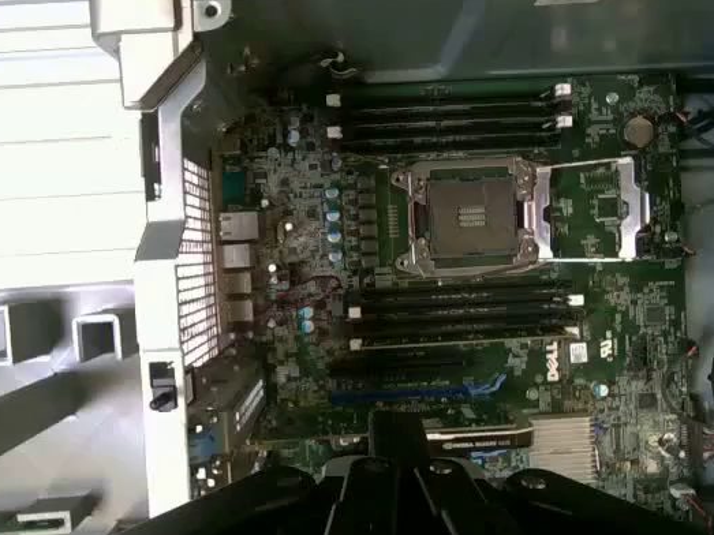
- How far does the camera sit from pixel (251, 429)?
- The camera is 30.3 cm from pixel (251, 429).
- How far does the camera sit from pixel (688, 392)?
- The camera is 36.3 cm from pixel (688, 392).
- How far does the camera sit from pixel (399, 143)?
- The camera is 35.4 cm from pixel (399, 143).
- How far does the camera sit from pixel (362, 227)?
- The camera is 34.9 cm from pixel (362, 227).
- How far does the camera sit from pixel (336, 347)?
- The camera is 35.9 cm from pixel (336, 347).
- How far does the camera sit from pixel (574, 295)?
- The camera is 35.0 cm from pixel (574, 295).
